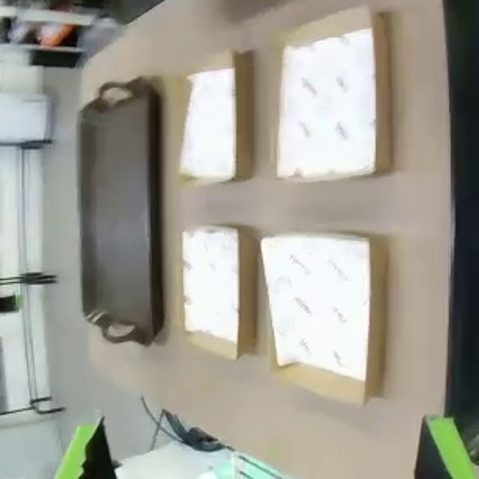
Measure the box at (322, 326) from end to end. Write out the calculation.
Actual span ≈ 14.8 cm
Opposite edges: (320, 394), (325, 236)
Span in the image = √((325 - 320)² + (394 - 236)²) = 158 px
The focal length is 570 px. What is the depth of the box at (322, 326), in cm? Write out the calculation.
Distance from the camera = focal length × actual span / span in the image = 570 × 14.8 / 158 = 53.4 cm
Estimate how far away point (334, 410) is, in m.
0.55
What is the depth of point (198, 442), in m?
0.98
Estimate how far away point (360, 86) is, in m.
0.48
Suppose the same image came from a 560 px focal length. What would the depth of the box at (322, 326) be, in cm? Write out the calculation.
Distance from the camera = focal length × actual span / span in the image = 560 × 14.8 / 158 = 52.5 cm
